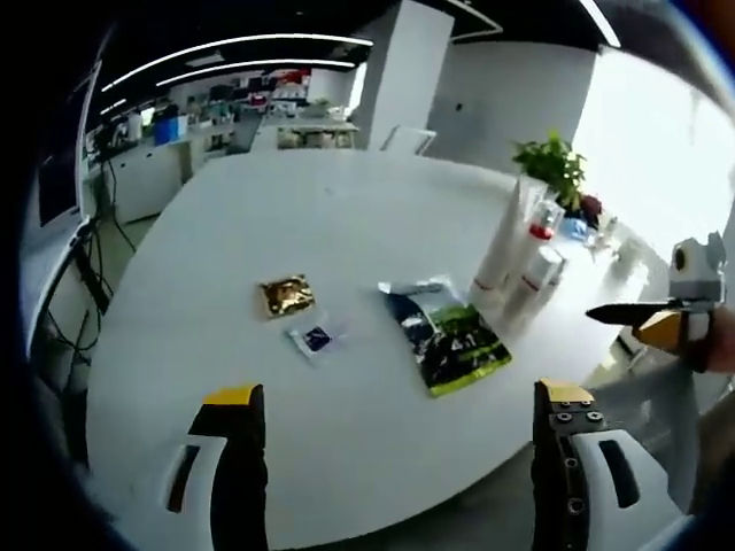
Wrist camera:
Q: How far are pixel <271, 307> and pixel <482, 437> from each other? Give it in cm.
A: 26.6 cm
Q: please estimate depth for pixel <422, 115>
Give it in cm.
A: 239.7 cm
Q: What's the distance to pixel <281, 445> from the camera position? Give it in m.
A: 0.150 m
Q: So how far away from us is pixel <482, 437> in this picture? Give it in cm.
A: 18.5 cm
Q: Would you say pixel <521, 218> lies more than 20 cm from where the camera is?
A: yes
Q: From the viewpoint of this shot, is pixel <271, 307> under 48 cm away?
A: yes
